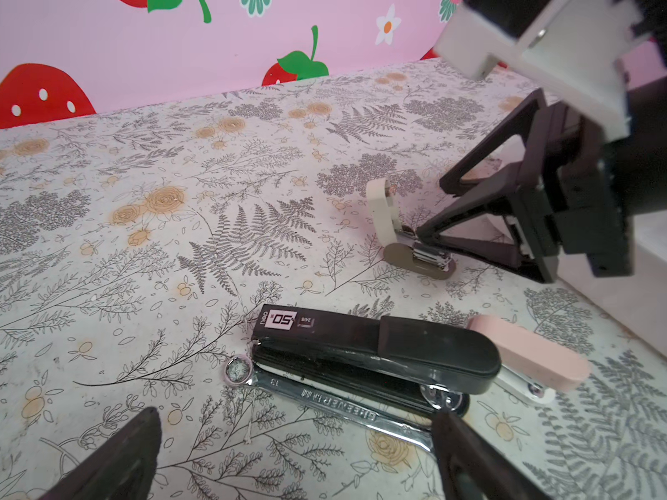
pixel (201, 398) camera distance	17.8 centimeters.
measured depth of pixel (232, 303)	22.6 centimeters.
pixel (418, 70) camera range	62.4 centimeters.
